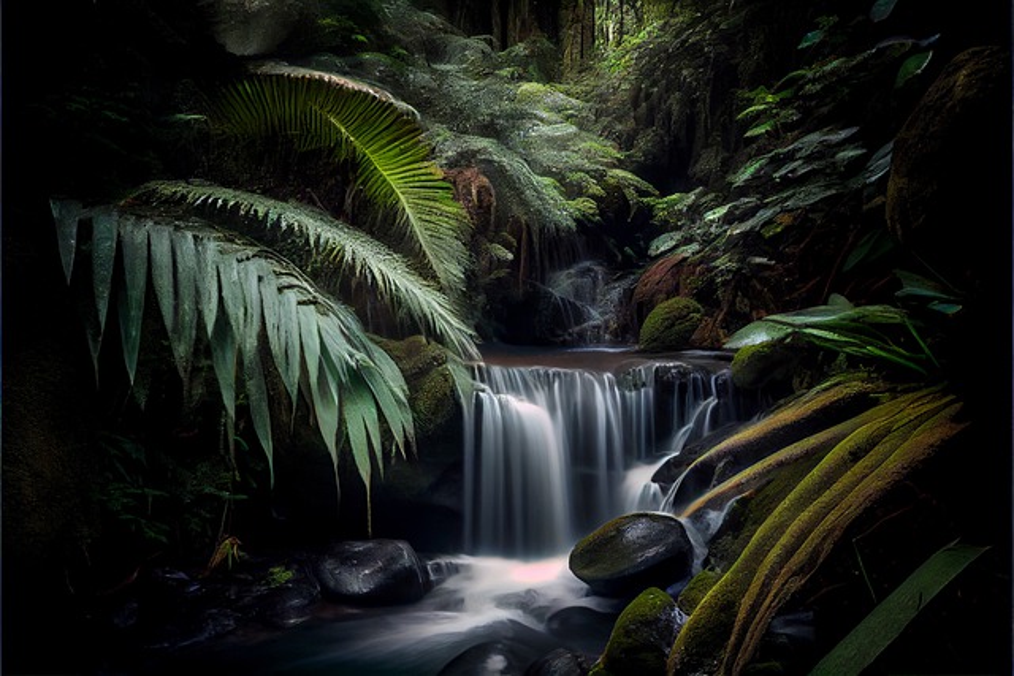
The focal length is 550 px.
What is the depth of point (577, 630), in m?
2.938
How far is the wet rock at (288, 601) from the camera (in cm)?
291.8
